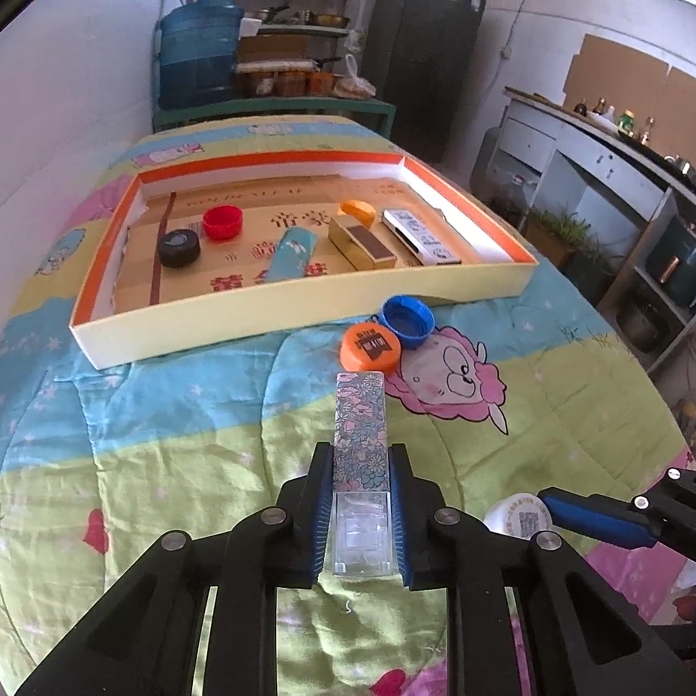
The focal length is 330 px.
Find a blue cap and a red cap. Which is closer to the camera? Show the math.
Blue cap: at (407, 320), depth ~ 18.7 cm
Red cap: at (222, 222), depth ~ 21.7 cm
Comparison: 18.7 < 21.7
Answer: blue cap
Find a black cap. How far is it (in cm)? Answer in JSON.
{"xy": [179, 247], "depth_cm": 18.3}
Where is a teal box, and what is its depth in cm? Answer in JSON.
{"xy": [292, 258], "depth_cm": 19.3}
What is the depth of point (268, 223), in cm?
23.2
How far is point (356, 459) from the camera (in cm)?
11.6
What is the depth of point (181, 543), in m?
0.063
